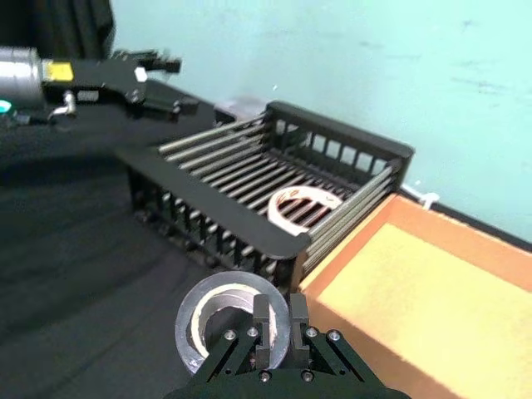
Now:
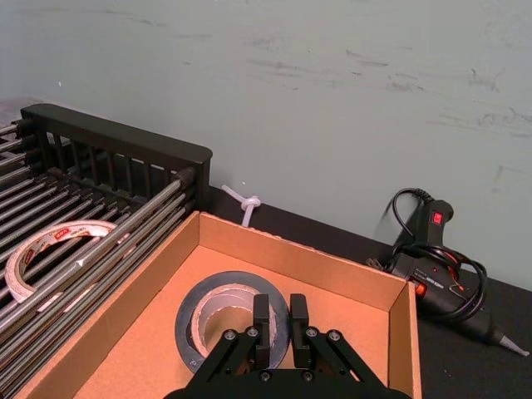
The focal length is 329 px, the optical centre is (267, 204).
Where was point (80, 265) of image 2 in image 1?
[343, 209]
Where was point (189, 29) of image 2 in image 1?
[403, 51]
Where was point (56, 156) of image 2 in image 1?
[280, 140]
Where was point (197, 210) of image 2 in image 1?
[395, 193]
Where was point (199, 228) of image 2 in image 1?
[391, 208]
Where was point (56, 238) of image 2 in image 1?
[291, 196]
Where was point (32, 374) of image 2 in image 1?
[310, 268]
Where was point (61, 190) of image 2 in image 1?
[281, 165]
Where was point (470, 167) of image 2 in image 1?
out of view
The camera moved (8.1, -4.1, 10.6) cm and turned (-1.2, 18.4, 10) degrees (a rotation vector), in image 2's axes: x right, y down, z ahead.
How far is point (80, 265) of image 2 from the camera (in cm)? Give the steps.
Match in image 1: (343, 209)
Lens distortion: small
Without the rotation = (343, 209) rotated by (1.2, -18.4, -10) degrees = (236, 198)
Disparity in x = 236 - 80 = 156 px
Pixels from centre = 236 - 267 = -31 px
Depth = (focal length × move right - pixels from centre × move ahead) / disparity = (329 × 8.1 - (-31) × 10.6) / 156 = (2664.9 - (-328.6)) / 156 = 2993.5 / 156 = 19.2 cm
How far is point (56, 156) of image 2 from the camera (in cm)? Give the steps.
Match in image 1: (280, 140)
Lens distortion: small
Without the rotation = (280, 140) rotated by (1.2, -18.4, -10) degrees = (159, 138)
Disparity in x = 159 - 56 = 103 px
Pixels from centre = 159 - 267 = -108 px
Depth = (focal length × move right - pixels from centre × move ahead) / disparity = (329 × 8.1 - (-108) × 10.6) / 103 = (2664.9 - (-1144.8)) / 103 = 3809.7 / 103 = 37.0 cm
